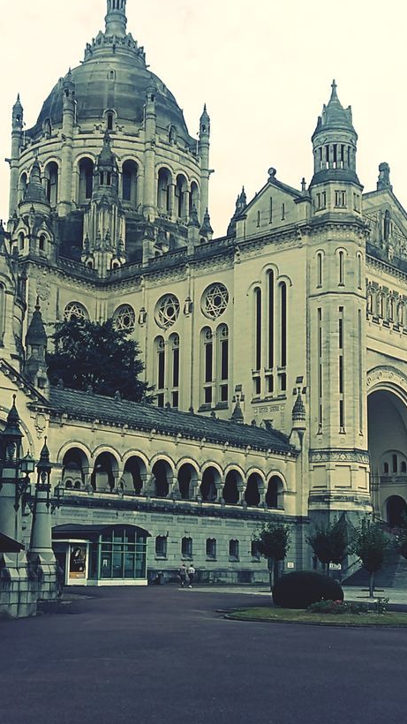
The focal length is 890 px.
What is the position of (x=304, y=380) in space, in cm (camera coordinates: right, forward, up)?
(763, 6764, -139)

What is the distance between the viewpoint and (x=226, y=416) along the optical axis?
7247 cm

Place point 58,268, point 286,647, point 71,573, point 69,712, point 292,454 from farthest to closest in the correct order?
1. point 58,268
2. point 292,454
3. point 71,573
4. point 286,647
5. point 69,712

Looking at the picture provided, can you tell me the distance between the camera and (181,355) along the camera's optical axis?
76.8m

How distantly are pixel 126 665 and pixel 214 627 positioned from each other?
827cm

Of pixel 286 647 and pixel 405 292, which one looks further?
pixel 405 292

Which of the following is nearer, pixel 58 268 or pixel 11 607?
pixel 11 607

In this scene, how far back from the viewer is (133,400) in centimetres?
6997

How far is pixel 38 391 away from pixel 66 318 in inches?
1266

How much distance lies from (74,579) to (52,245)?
133ft

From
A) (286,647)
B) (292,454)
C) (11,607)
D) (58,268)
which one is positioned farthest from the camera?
(58,268)

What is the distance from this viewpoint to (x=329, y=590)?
3221cm

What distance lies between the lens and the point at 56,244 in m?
80.6

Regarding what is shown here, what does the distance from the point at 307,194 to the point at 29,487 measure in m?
38.0

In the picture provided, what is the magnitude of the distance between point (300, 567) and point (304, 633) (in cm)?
4101

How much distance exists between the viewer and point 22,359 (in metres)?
50.6

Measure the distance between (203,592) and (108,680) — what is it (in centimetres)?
3012

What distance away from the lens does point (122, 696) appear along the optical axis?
1298cm

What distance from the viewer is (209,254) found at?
75925mm

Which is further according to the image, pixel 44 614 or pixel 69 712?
pixel 44 614

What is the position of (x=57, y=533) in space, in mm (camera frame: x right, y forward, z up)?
(-7305, 43971, -8597)

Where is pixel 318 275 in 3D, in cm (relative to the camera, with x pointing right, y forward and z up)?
(872, 6845, 657)

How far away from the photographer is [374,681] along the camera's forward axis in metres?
14.8
